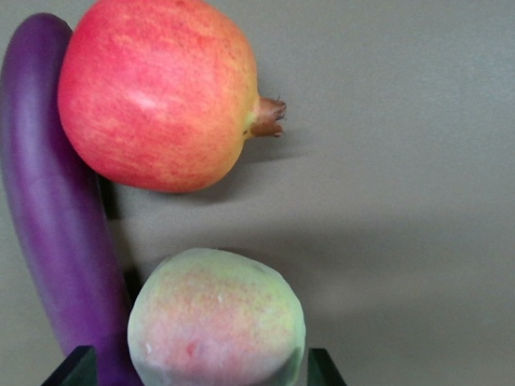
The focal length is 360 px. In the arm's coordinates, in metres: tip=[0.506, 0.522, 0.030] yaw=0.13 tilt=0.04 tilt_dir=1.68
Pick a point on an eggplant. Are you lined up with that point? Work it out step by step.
Eggplant: pixel (51, 188)
Spot straight below the gripper: (204, 356)
Error right in the picture: about -0.065 m
Error up in the picture: about 0.077 m
Picture right, in the arm's axes = (cos(yaw), sin(yaw)) = (cos(0.13), sin(0.13)) = (0.992, 0.130)
Picture up, in the arm's axes = (-sin(yaw), cos(yaw)) = (-0.130, 0.992)
Move = error right * picture right + error up * picture up = -0.065 * (0.992, 0.130) + 0.077 * (-0.130, 0.992) = (-0.074, 0.068) m
New position = tip + move = (0.506, 0.522) + (-0.074, 0.068) = (0.432, 0.590) m
Length of the move = sqrt((-0.074)^2 + 0.068^2) = 0.100 m
Lined up (within 0.02 m)? 0.100 >= 0.02, so no
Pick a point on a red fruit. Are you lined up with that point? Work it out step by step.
Red fruit: pixel (161, 103)
Spot straight below the gripper: (204, 356)
Error right in the picture: about -0.011 m
Error up in the picture: about 0.103 m
Picture right, in the arm's axes = (cos(yaw), sin(yaw)) = (cos(0.13), sin(0.13)) = (0.992, 0.130)
Picture up, in the arm's axes = (-sin(yaw), cos(yaw)) = (-0.130, 0.992)
Move = error right * picture right + error up * picture up = -0.011 * (0.992, 0.130) + 0.103 * (-0.130, 0.992) = (-0.024, 0.101) m
New position = tip + move = (0.506, 0.522) + (-0.024, 0.101) = (0.482, 0.623) m
Length of the move = sqrt((-0.024)^2 + 0.101^2) = 0.104 m
Lined up (within 0.02 m)? 0.104 >= 0.02, so no
